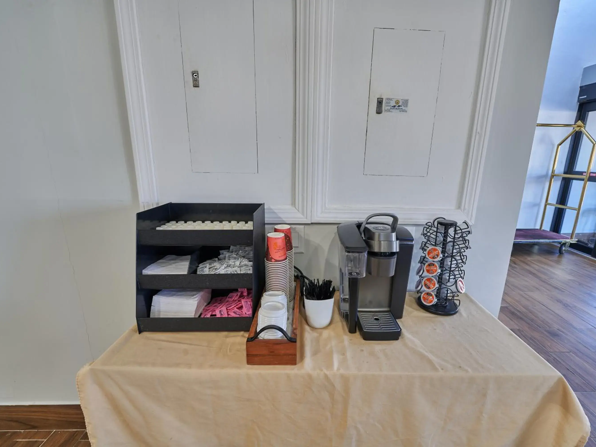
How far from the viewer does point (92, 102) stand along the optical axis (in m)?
1.02

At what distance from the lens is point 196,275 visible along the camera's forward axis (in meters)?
0.80

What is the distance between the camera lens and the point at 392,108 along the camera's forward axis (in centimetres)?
98

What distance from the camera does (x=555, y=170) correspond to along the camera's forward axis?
368cm

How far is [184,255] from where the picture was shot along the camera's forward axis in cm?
98

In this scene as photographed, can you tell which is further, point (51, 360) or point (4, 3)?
point (51, 360)

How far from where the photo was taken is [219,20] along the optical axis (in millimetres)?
931

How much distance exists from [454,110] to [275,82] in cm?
70

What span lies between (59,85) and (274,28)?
2.69 feet

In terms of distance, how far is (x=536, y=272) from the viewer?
290cm

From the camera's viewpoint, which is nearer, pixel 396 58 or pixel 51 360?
pixel 396 58

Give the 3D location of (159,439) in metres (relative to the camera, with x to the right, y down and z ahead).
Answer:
(-0.38, 0.60, 0.74)

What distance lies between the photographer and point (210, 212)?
3.49 ft

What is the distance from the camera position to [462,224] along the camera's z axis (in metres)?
1.07

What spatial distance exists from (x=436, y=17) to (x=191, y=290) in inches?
50.8

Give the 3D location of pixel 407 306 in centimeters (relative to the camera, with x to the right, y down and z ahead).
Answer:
(42, 32, 97)

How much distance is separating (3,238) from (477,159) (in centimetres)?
194

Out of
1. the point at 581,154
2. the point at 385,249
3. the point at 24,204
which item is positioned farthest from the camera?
the point at 581,154

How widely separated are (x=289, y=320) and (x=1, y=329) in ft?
4.40

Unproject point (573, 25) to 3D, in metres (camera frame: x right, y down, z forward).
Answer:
(3.80, -2.72, 3.35)

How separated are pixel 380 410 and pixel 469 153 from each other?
97 centimetres

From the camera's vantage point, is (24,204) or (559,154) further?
(559,154)

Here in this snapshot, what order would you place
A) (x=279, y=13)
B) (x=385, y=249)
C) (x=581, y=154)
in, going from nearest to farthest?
1. (x=385, y=249)
2. (x=279, y=13)
3. (x=581, y=154)
